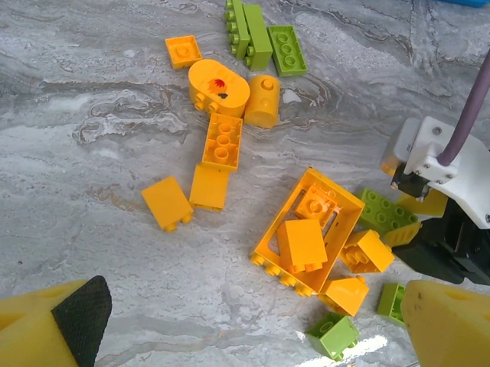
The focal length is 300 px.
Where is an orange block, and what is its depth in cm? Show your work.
Pixel: (300, 237)
Opposite edges: (297, 220), (305, 270)
Size in the image = √((305 − 297)² + (270 − 220)²) = 51 px
Physical size ≈ 4.3 cm
Distance from the camera = focal length × physical size / size in the image = 300 × 4.3 / 51 = 25.3 cm
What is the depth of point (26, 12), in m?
0.31
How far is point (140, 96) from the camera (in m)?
0.30
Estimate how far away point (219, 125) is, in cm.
29.0
